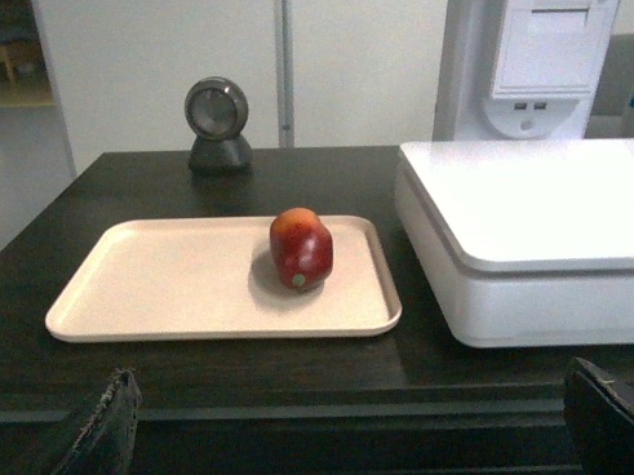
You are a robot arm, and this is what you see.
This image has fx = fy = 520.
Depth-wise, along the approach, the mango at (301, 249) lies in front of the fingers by 33.4 cm.
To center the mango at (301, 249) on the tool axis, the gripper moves 0.8 cm to the left and 14.5 cm down.
